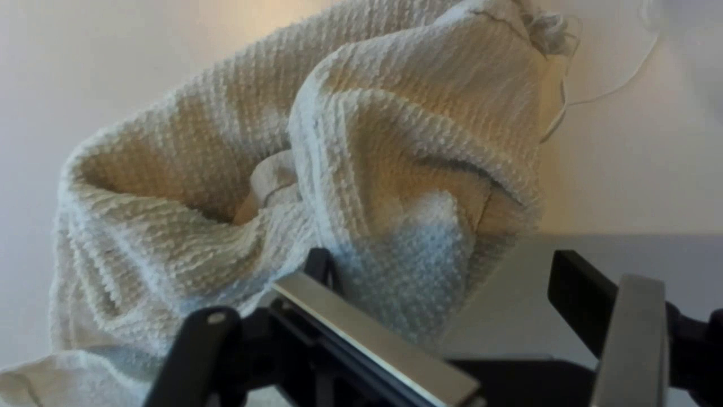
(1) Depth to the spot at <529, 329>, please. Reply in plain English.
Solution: Maybe 21.7 cm.
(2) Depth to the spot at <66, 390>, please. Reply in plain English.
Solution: Maybe 20.7 cm.
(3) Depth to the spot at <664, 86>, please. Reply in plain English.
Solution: Maybe 19.1 cm.
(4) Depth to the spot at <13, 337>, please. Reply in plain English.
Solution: Maybe 24.3 cm.
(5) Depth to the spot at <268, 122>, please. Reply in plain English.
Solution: Maybe 17.8 cm.
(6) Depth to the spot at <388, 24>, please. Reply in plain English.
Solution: Maybe 17.6 cm.
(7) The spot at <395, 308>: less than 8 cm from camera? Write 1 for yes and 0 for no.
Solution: 0
